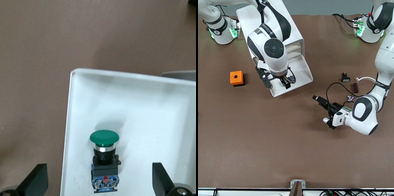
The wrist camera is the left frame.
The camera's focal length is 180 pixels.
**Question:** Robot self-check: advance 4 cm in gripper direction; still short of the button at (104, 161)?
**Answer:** yes

